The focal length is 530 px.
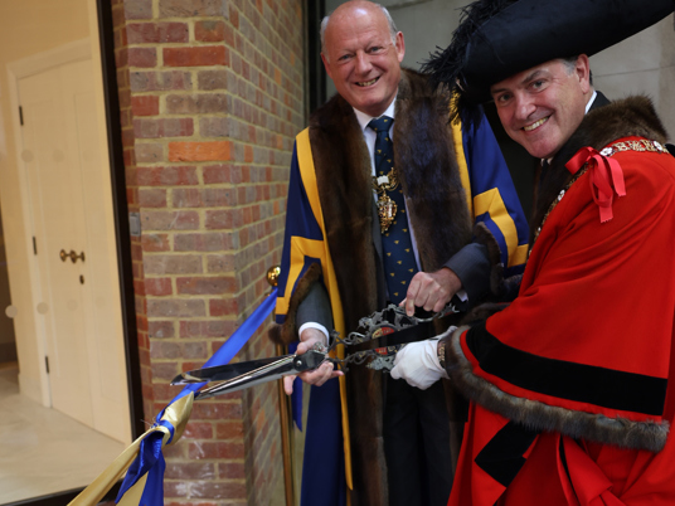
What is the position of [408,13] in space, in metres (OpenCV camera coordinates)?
(0.54, -1.84, 4.06)

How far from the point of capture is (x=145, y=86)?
2.29 metres

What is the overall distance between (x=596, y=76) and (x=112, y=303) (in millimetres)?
3074

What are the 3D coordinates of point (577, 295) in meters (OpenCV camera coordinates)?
(0.50, 0.09, 1.10)

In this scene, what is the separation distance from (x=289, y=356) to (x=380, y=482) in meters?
0.63

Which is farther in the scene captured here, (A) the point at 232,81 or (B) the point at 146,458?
(A) the point at 232,81

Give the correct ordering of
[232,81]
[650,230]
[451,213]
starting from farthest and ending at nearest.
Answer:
[232,81]
[451,213]
[650,230]

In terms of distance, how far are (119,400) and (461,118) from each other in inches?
91.1

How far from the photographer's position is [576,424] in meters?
1.11

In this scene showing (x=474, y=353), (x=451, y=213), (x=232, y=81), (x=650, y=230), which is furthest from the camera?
(x=232, y=81)

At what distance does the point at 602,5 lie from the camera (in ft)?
3.75

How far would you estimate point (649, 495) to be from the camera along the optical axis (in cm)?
108

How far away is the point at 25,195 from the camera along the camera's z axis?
2.77 m

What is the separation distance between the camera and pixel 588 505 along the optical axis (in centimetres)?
108

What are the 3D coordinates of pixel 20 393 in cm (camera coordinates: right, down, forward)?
(-177, 78, 291)

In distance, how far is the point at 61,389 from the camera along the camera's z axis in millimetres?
2999

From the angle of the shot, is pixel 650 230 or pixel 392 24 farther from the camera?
pixel 392 24

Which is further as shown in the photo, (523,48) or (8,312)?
(8,312)

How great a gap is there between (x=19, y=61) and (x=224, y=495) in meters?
2.40

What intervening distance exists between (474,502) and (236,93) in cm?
196

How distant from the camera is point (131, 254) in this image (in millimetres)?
2561

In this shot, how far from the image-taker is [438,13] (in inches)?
155

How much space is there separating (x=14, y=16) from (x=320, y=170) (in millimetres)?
1915
